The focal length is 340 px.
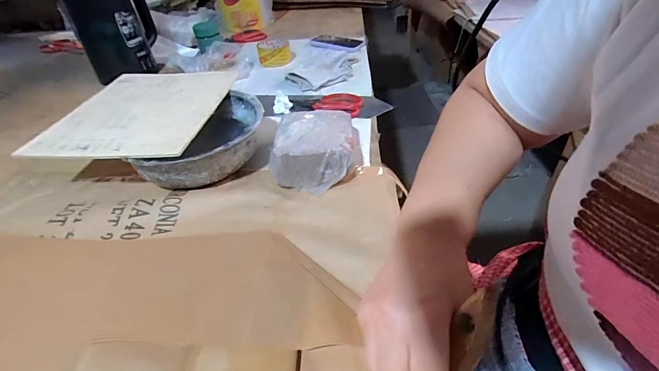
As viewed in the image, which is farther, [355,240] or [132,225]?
[132,225]

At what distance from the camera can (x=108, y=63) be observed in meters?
0.874

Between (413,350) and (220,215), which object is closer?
(413,350)

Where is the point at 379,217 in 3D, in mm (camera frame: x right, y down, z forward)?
(64, 42, 434)

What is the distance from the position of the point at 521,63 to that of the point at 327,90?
1.762ft

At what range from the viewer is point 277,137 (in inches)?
19.55

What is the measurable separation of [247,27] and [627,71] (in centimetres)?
123.2

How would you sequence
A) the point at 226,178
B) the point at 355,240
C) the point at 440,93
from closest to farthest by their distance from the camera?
the point at 355,240 → the point at 226,178 → the point at 440,93

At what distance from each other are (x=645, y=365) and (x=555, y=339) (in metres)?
0.085

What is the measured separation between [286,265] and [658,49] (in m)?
0.327

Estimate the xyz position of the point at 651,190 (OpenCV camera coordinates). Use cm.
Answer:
(15.1, 0.3, 15.9)

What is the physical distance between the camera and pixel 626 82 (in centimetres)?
17.8

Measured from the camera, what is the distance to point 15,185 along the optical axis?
1.816ft

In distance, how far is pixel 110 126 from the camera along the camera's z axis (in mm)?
521

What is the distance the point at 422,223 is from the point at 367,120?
0.415 m

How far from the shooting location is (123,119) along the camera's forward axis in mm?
539

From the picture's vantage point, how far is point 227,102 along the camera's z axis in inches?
23.82

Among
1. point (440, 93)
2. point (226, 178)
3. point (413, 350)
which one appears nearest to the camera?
point (413, 350)

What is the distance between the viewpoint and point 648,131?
16.7 centimetres

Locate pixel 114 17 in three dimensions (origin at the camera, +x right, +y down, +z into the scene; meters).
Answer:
(-0.529, -0.413, 0.831)

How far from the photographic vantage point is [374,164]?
1.750ft

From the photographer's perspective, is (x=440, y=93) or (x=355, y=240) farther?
(x=440, y=93)

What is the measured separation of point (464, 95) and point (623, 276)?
0.232 meters
